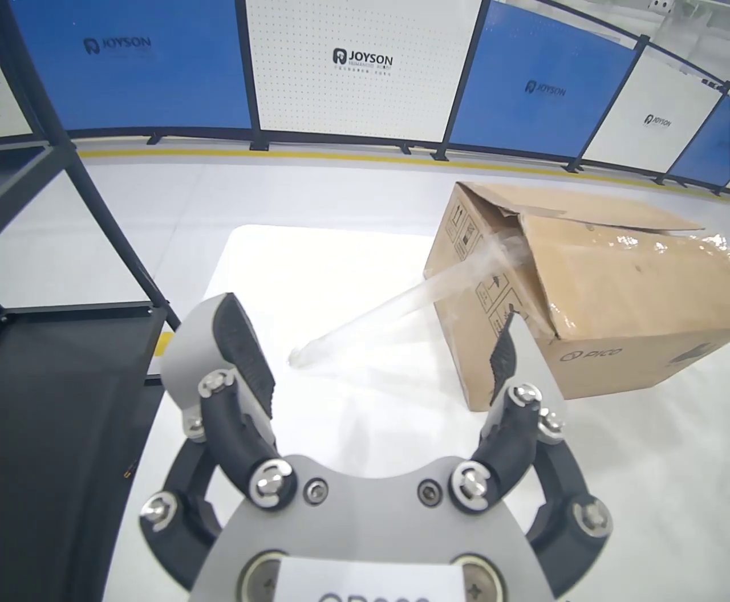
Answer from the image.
Input: What's the distance to the brown cardboard box seen at (580, 290) from the camera position?
(a) 0.42 meters (b) 0.23 meters (c) 0.76 meters
Output: b
Input: Where along the depth axis is the point at (524, 172), counting from the camera?
(a) 2.29 meters (b) 0.66 meters (c) 1.23 meters (d) 0.36 meters
Output: a
Input: Depth of the point at (359, 19) from the viewer?
(a) 3.13 meters (b) 1.58 meters
Output: b
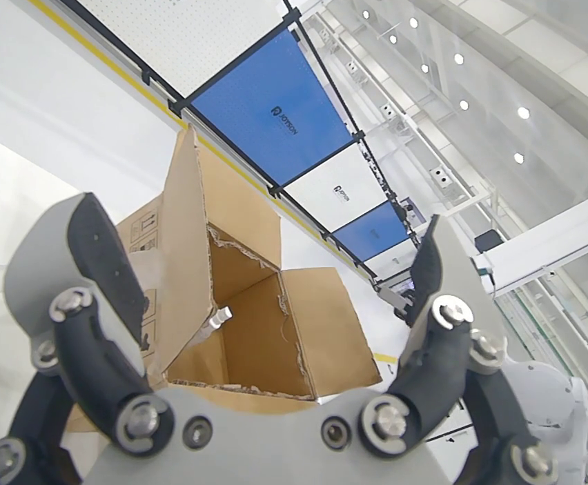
Input: What's the distance to the point at (425, 195) from the camera position?
(a) 6.41 meters (b) 1.61 meters (c) 3.21 meters
Output: a
Input: Where along the depth axis is the box seen at (247, 279), counting from the camera?
(a) 0.31 meters (b) 0.64 meters
Output: b
Input: Depth of the point at (487, 1) from the viewer?
(a) 4.70 meters (b) 3.10 meters
Output: a
